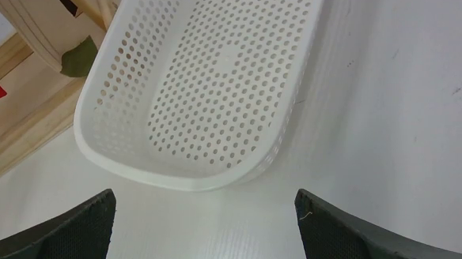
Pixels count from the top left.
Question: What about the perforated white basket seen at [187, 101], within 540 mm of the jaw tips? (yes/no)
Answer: Yes.

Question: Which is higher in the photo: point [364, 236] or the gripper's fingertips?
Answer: The gripper's fingertips.

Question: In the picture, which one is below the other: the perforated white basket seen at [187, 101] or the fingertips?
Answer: The fingertips.

